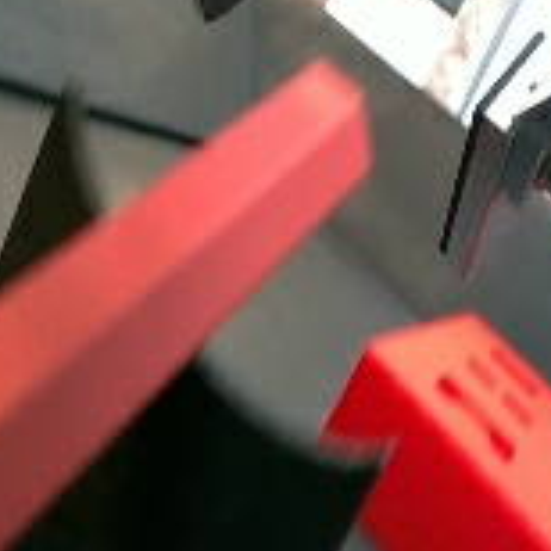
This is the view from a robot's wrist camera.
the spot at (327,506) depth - 126 millimeters
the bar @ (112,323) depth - 110 millimeters
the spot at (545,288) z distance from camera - 496 millimeters
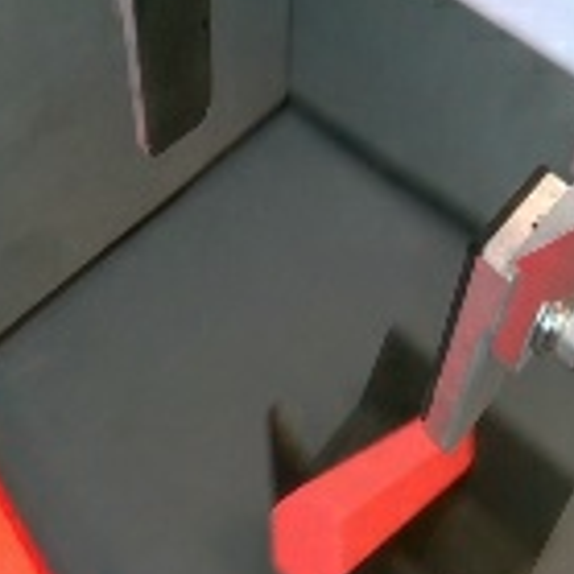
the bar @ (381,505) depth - 261 millimeters
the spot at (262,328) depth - 441 millimeters
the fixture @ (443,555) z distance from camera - 340 millimeters
